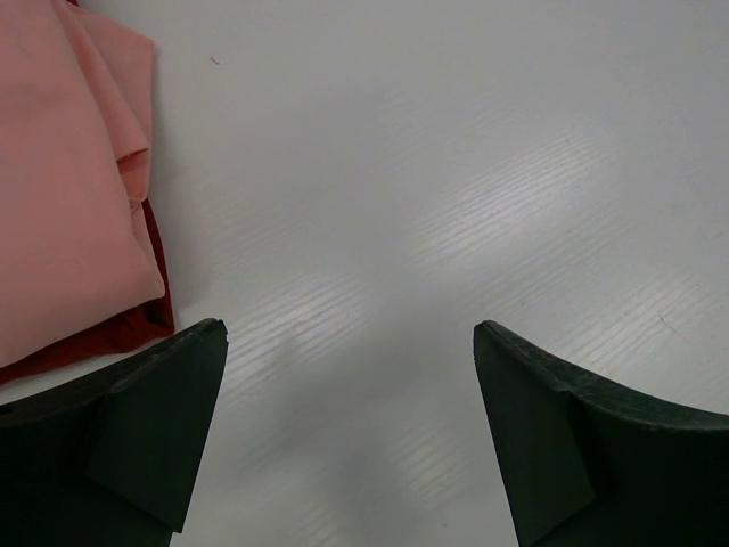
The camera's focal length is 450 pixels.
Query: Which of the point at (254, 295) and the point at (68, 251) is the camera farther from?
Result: It would be the point at (254, 295).
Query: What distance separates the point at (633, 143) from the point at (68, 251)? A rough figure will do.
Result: Roughly 12 inches in a straight line.
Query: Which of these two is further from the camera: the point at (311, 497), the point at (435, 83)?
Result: The point at (435, 83) is further.
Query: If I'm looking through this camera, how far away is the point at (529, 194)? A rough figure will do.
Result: The depth is 10 inches.
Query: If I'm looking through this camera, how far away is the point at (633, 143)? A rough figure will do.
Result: It's roughly 11 inches from the lens.
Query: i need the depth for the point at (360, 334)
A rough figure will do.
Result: Estimated at 10 inches.
